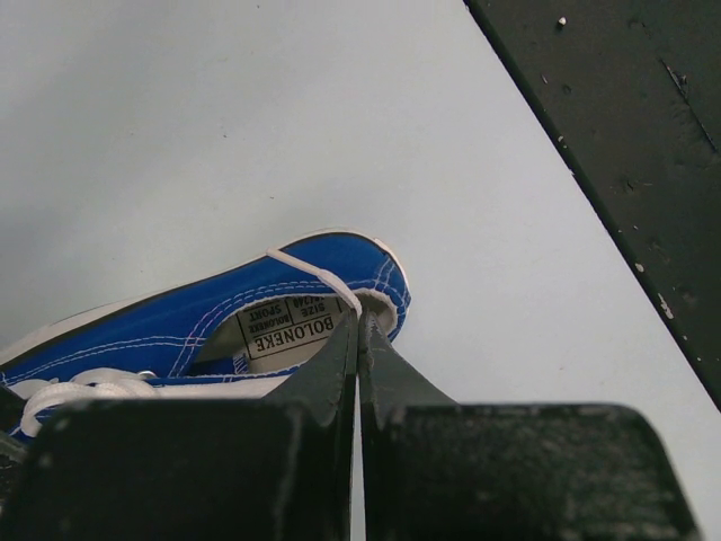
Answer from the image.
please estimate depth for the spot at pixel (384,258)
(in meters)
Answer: 0.18
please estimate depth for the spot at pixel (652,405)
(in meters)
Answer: 0.23
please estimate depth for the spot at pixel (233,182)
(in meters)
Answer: 0.22
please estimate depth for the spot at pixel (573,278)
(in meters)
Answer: 0.23
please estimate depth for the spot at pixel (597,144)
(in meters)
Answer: 0.22
